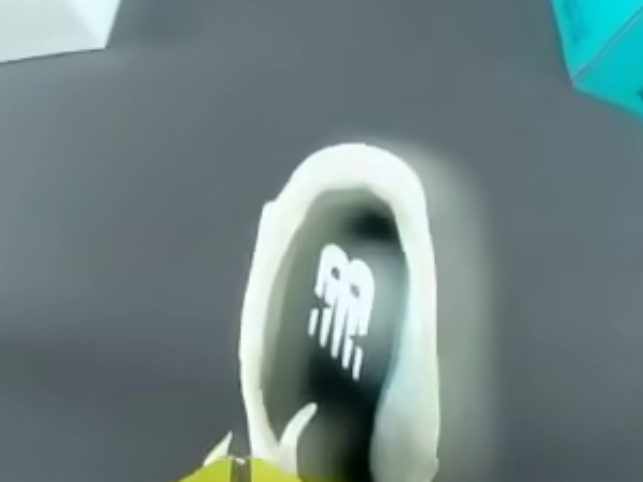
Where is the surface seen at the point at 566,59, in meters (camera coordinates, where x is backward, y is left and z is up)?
(-0.298, -0.195, 0.144)

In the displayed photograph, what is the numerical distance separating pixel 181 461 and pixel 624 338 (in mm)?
309

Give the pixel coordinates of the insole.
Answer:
[334,300]

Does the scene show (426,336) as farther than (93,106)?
No

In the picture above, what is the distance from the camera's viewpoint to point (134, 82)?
279 mm

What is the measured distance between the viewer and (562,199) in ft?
0.92

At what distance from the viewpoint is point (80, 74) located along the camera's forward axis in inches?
11.01

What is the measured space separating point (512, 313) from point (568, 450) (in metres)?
0.11

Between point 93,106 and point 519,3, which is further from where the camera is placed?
point 519,3

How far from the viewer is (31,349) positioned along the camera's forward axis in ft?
0.80

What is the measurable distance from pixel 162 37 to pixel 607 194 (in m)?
0.34

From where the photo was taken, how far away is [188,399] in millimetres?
244

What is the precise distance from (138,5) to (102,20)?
0.03 meters

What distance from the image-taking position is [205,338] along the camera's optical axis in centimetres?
25.1

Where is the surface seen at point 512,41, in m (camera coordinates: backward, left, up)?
(-0.300, -0.149, 0.152)

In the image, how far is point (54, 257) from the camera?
25.5 cm

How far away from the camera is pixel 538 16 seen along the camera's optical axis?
0.31 meters

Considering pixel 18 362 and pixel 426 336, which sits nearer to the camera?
pixel 426 336
